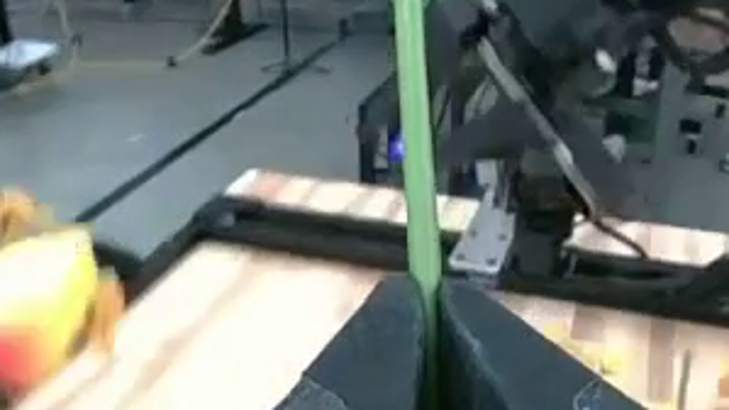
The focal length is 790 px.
1. Is point [661, 125] nearer the camera than point [471, 30] is? Answer in JSON.
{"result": false}
2. Determine the distance from point [25, 15] to point [661, 125]. Answer in centimetres. A rough figure will do. Answer in JSON.
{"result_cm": 399}
3. What's the distance to point [93, 218] from the camera position? Answer in centimetres. A rough figure will do. Answer in JSON.
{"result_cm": 281}
4. I need to know: is point [369, 52] over 210 cm from the camera? Answer in JSON.
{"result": true}
5. Which one's further back, point [103, 230] or point [474, 345]? Answer in JSON.
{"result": "point [103, 230]"}
